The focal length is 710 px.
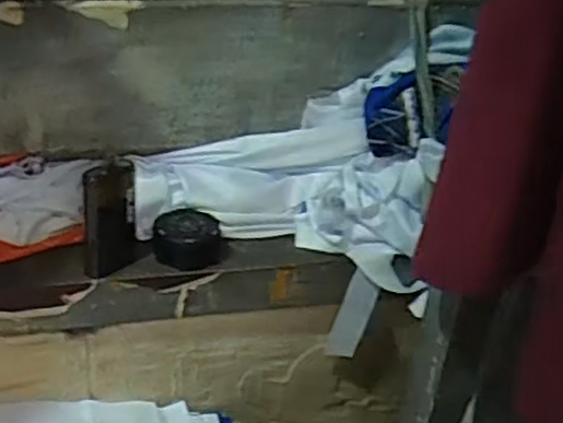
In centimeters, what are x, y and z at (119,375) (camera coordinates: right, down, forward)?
(-14.3, 14.4, 61.9)

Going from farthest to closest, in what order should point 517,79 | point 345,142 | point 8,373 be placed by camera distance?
1. point 345,142
2. point 8,373
3. point 517,79

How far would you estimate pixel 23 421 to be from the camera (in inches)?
23.09

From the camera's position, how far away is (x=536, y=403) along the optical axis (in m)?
0.515

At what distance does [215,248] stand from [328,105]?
164 mm

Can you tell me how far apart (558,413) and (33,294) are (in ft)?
1.268

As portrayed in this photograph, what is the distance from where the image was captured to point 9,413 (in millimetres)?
588

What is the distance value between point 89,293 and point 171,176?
12.6 cm

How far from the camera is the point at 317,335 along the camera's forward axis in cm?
66.5

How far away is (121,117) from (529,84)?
1.024 feet

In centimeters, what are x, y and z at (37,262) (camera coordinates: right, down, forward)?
(-20.1, 4.3, 56.9)

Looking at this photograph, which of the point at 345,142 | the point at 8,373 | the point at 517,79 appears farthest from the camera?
the point at 345,142

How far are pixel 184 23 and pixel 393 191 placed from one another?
0.227 meters

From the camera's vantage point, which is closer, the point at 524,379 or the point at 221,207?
the point at 524,379

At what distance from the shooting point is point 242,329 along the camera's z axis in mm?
634

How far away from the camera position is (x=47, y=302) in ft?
1.796

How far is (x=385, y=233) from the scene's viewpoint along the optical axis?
631mm

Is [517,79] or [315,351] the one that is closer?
[517,79]

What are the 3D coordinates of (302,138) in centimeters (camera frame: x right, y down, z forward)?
(1.8, -6.5, 63.3)

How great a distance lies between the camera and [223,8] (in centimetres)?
55.4

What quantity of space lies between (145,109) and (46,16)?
0.116 m

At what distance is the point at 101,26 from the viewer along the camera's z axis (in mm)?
528

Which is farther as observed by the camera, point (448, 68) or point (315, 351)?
point (315, 351)
